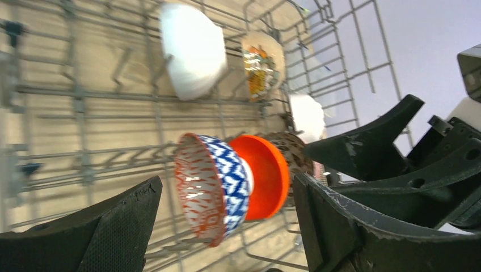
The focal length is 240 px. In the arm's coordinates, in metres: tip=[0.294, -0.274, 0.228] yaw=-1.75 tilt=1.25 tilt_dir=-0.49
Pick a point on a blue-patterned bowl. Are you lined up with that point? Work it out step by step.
Blue-patterned bowl: pixel (232, 175)
Spot straight below the gripper: (120, 195)
Offset right in the picture: about 0.057 m
Offset up in the picture: about 0.014 m
Picture right, in the arm's axes = (cos(yaw), sin(yaw)) = (cos(-1.75), sin(-1.75)) = (-0.178, -0.984)
Picture up, in the arm's axes = (-sin(yaw), cos(yaw)) = (0.984, -0.178)
Move = offset right * picture right + offset up * picture up = 0.057 * (-0.178, -0.984) + 0.014 * (0.984, -0.178) = (0.004, -0.059) m
Target = tip + move = (0.294, -0.274) + (0.004, -0.059) = (0.298, -0.333) m
Distance to move = sqrt(0.004^2 + (-0.059)^2) = 0.059 m
Lined up (within 0.02 m)? 0.059 >= 0.02, so no
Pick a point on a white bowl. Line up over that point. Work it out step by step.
White bowl: pixel (193, 37)
Spot straight below the gripper: (120, 195)
Offset right in the picture: about 0.011 m
Offset up in the picture: about 0.162 m
Picture right, in the arm's axes = (cos(yaw), sin(yaw)) = (cos(-1.75), sin(-1.75)) = (-0.178, -0.984)
Picture up, in the arm's axes = (-sin(yaw), cos(yaw)) = (0.984, -0.178)
Move = offset right * picture right + offset up * picture up = 0.011 * (-0.178, -0.984) + 0.162 * (0.984, -0.178) = (0.157, -0.040) m
Target = tip + move = (0.294, -0.274) + (0.157, -0.040) = (0.451, -0.314) m
Distance to move = sqrt(0.157^2 + (-0.040)^2) = 0.162 m
Lined up before moving (within 0.02 m)? 0.162 >= 0.02, so no
